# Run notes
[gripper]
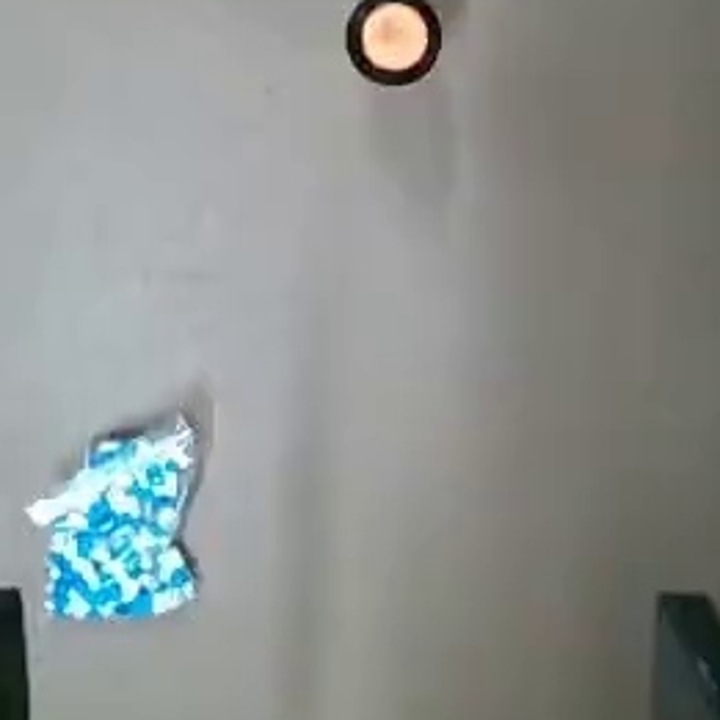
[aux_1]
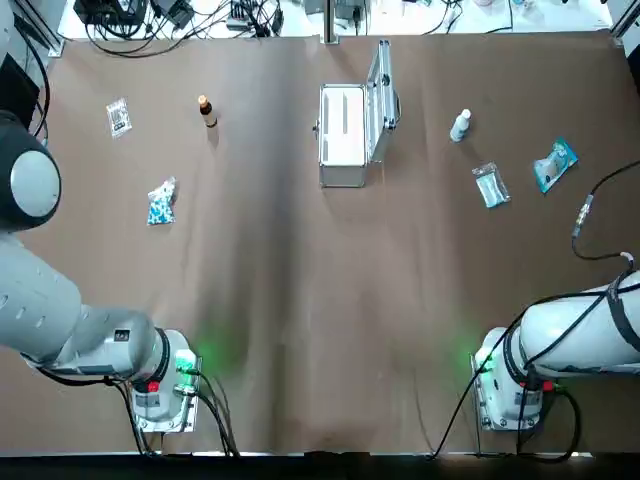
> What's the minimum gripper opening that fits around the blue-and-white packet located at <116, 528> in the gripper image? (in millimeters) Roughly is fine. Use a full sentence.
Side to side, the width of the blue-and-white packet located at <116, 528> in the gripper image is about 89mm.
